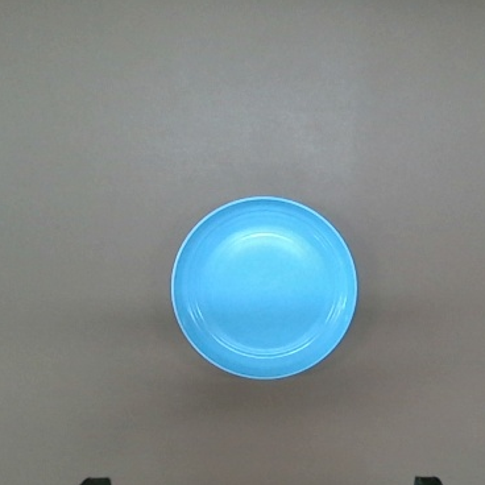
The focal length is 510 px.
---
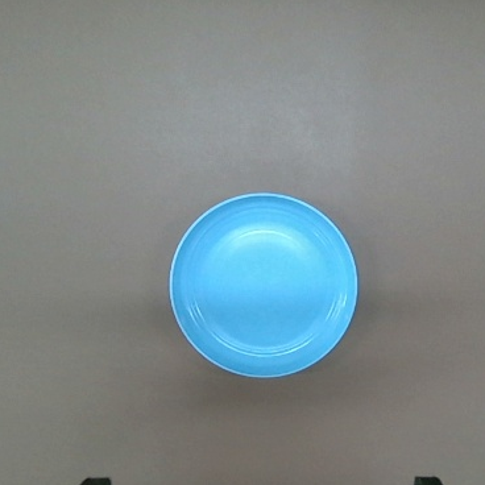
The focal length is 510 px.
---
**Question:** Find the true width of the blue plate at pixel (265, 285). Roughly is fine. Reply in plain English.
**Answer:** My estimate is 0.20 m.

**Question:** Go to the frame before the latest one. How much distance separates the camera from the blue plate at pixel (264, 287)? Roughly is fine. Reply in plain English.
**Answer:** The blue plate at pixel (264, 287) sits about 0.57 m away.

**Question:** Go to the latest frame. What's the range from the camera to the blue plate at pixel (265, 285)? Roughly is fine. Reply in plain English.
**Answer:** Maybe 0.56 m.

